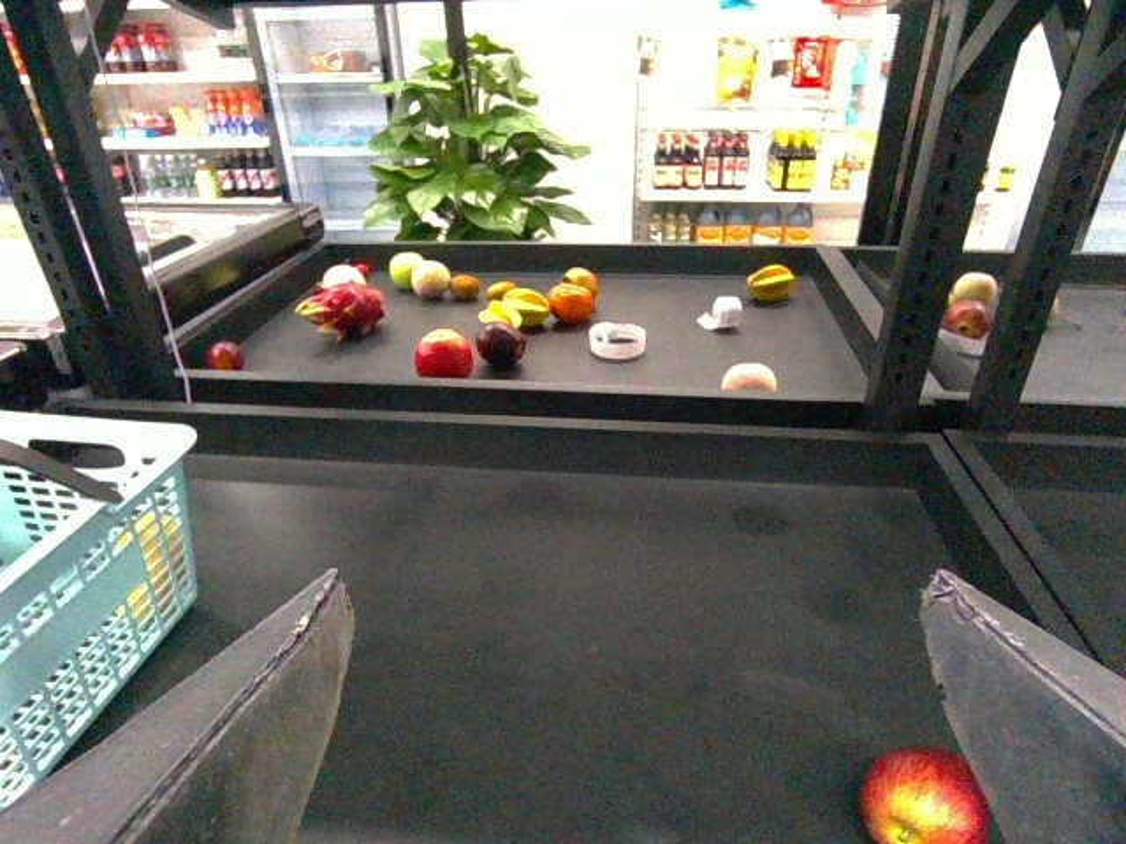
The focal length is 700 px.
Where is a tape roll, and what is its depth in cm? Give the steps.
Location: (616, 341)
Endpoints: (590, 341), (644, 341)
Size in pixels = 644 - 590 = 54 px
Real size ~ 9.4 cm
Depth = focal length * real size / size in pixels = 700 * 9.4 / 54 = 121.9 cm
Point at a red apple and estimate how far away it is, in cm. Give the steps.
Location: (444, 352)
Endpoints: (416, 353), (472, 353)
Size in pixels = 472 - 416 = 56 px
Real size ~ 8.8 cm
Depth = focal length * real size / size in pixels = 700 * 8.8 / 56 = 110.0 cm
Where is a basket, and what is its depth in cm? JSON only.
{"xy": [95, 572], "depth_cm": 55.0}
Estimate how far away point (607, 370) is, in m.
1.162
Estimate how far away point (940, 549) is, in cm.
76.7
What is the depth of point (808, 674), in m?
0.632
